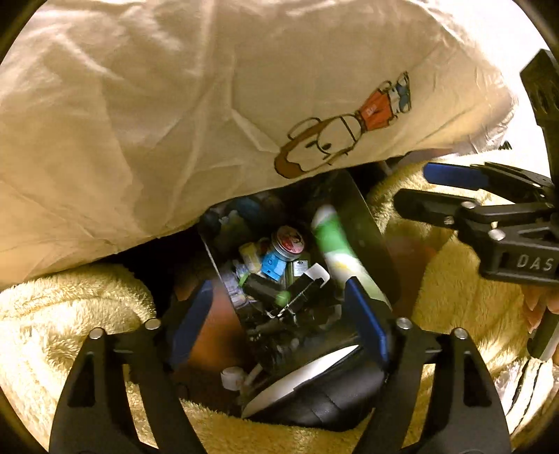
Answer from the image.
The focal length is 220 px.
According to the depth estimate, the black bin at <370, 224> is 26 cm from the camera.
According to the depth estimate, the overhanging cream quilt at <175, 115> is 7 cm from the camera.
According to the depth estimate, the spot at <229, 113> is 9 cm from the camera.
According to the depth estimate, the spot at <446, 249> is 19 cm from the camera.
